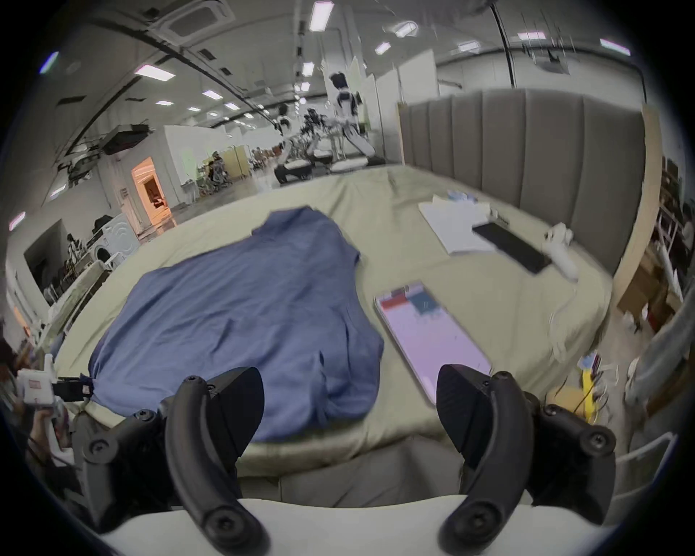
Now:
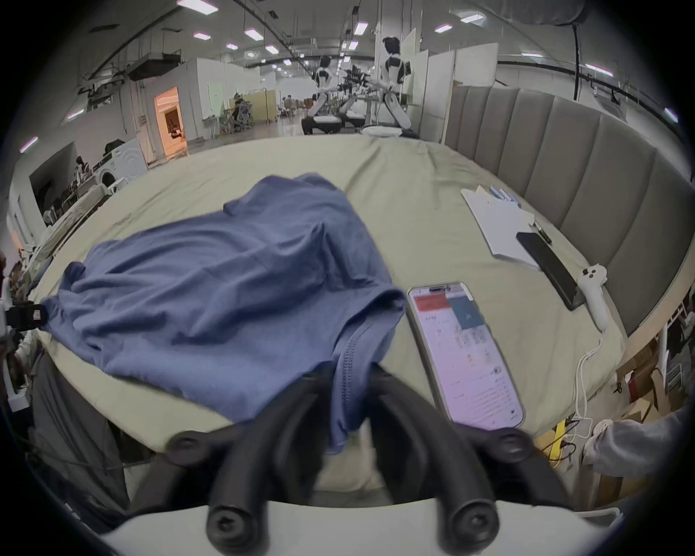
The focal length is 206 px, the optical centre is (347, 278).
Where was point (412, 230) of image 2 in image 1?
[377, 253]
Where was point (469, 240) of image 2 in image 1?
[426, 246]
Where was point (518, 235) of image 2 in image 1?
[473, 228]
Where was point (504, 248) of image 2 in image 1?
[459, 245]
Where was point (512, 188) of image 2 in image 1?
[469, 185]
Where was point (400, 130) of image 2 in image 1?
[365, 159]
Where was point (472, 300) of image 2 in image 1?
[429, 292]
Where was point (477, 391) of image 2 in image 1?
[442, 357]
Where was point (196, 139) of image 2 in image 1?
[178, 206]
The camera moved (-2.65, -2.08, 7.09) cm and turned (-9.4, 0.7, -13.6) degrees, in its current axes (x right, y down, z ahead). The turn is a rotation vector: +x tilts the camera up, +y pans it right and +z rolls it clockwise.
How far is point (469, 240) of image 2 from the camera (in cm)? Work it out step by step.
In image 1: (426, 246)
Lens distortion: too large to triangulate
Depth ≈ 26.3 cm
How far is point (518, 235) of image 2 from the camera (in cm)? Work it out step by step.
In image 1: (473, 228)
Lens distortion: too large to triangulate
Depth ≈ 27.7 cm
